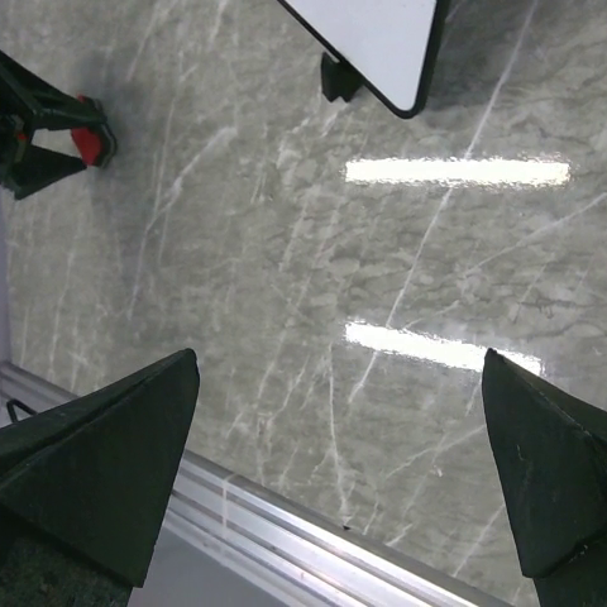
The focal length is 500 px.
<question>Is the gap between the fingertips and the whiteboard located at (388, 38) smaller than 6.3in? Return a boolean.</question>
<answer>false</answer>
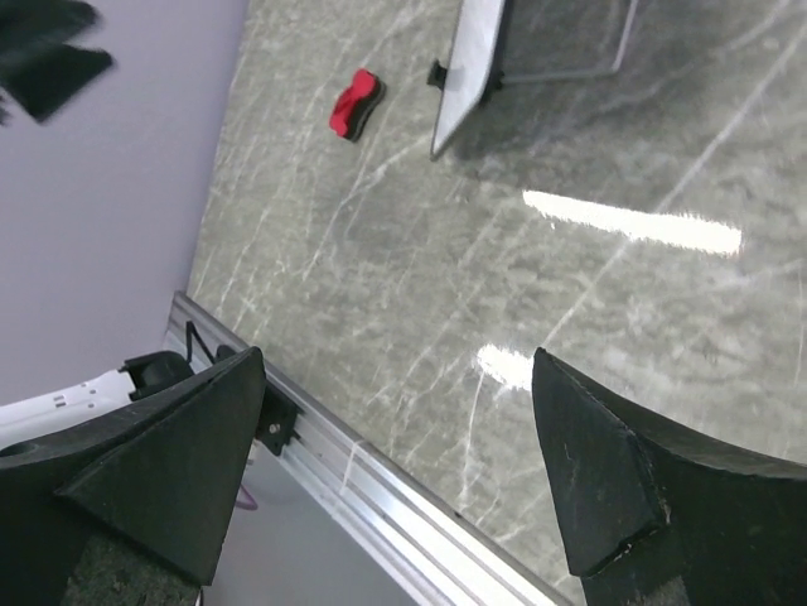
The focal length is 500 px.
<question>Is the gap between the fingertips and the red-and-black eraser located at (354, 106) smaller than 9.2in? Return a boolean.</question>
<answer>false</answer>
